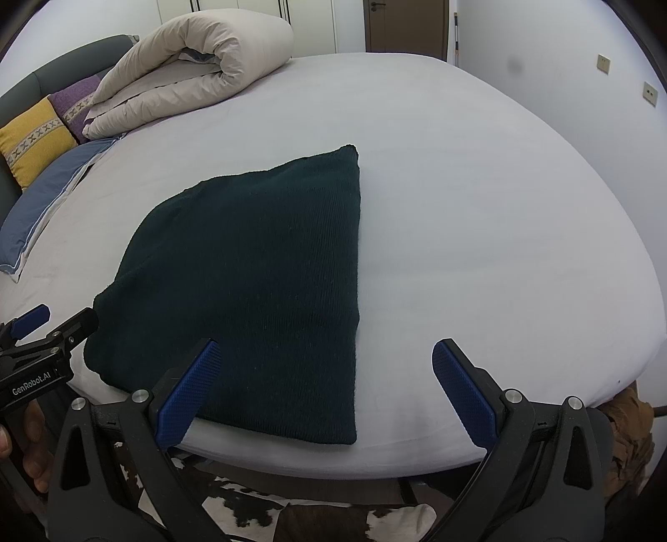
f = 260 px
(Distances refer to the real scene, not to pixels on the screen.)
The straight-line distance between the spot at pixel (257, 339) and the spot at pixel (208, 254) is 3.5 inches.
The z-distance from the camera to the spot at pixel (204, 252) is 7.7 inches.
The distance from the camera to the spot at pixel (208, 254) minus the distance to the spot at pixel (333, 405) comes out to 2.6 inches.
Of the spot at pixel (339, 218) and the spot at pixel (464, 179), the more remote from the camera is the spot at pixel (464, 179).
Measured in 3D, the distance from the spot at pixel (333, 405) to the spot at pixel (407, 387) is 1.8 inches.
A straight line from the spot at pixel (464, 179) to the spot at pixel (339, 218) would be 6.1 inches long.
